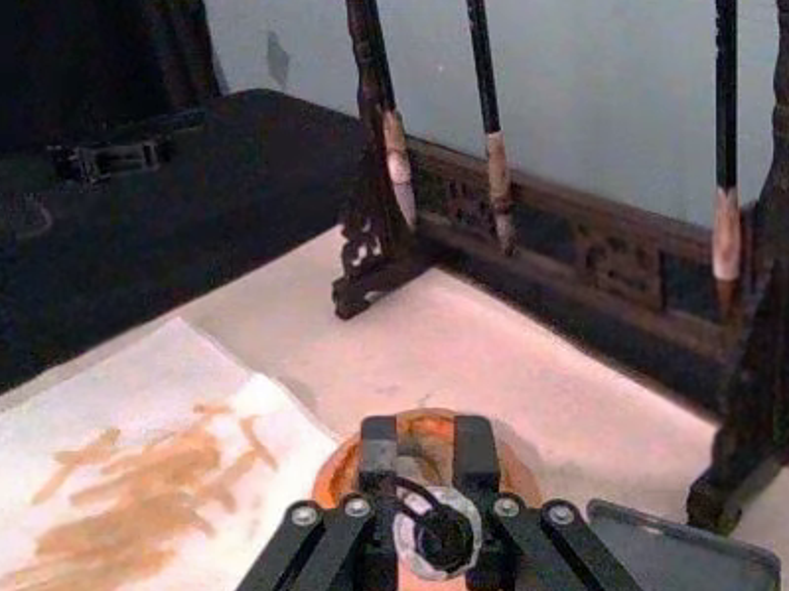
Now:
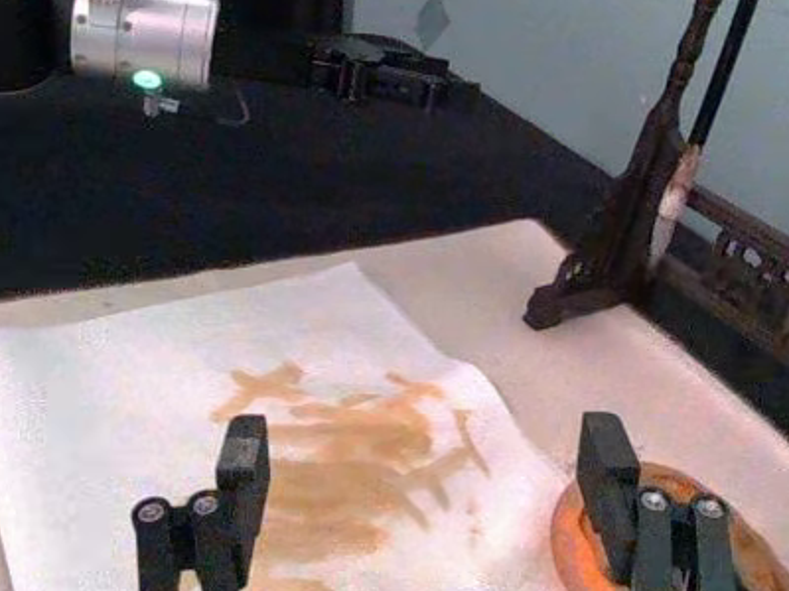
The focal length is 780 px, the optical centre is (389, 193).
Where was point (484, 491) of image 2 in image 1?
[270, 483]
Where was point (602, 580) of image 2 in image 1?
hidden
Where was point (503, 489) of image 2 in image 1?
[288, 476]
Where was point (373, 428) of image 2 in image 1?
[169, 461]
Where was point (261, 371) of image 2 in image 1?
[82, 443]
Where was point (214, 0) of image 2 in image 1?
out of view
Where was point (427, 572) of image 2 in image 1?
[205, 573]
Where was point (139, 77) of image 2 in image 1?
out of view
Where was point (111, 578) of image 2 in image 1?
out of view
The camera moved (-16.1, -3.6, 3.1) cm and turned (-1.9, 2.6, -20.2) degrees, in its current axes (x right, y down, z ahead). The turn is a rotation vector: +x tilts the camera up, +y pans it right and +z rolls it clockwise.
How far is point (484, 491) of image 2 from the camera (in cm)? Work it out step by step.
Match in image 1: (270, 483)
Lens distortion: small
With the camera's turn undone = (270, 483) rotated by (1.9, -2.6, 20.2) degrees = (147, 393)
Disparity in x = 147 − 484 = -337 px
Pixels from centre = 147 − 389 = -242 px
Depth = (focal length × move right − pixels from centre × move ahead) ÷ disparity = (780 × (-16.1) − (-242) × 3.1) ÷ (-337) = (-12558 − (-750.2)) ÷ (-337) = -11807.8 ÷ (-337) = 35.0 cm
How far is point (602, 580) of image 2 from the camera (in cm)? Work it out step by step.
Match in image 1: hidden, so can't triangulate
Depth by eye ≈ 29.7 cm
